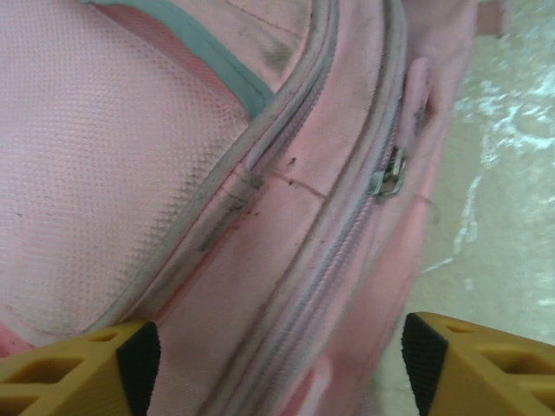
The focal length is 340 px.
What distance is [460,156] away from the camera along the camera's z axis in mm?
146

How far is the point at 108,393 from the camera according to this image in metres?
0.069

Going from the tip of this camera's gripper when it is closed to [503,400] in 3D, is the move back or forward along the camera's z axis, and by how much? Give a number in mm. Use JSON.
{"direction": "back", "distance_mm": 40}

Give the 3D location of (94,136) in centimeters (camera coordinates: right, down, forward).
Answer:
(-5.2, -2.0, 9.7)

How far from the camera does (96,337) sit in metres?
0.078

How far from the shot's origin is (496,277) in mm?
138

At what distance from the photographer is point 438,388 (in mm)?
75

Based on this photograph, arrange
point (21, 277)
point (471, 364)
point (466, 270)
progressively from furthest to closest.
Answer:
point (466, 270)
point (21, 277)
point (471, 364)

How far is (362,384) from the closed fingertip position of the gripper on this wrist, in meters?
0.076

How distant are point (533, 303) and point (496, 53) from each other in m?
0.107

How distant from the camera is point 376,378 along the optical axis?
0.146m

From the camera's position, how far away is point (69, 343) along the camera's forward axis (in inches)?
2.96

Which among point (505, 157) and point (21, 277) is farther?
point (505, 157)

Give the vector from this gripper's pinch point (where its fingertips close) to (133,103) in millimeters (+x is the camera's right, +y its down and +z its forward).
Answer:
(-41, -64, 2)

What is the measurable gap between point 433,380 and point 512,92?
12.9 cm

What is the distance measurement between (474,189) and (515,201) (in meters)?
0.016

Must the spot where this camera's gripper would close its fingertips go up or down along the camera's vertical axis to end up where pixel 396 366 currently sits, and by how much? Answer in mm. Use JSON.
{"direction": "down", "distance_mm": 35}

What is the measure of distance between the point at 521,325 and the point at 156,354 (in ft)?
0.454

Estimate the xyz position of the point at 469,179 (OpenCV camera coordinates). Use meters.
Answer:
(0.084, -0.011, 0.144)

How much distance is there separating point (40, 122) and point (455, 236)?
0.159m

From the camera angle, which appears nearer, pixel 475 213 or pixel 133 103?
pixel 133 103

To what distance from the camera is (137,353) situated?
8.2 cm

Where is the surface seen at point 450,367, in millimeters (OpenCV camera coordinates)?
(37, 33, 69)

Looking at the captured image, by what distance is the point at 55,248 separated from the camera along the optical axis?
0.094 metres

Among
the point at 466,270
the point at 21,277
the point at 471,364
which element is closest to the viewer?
the point at 471,364

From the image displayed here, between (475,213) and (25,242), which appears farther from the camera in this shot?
(475,213)
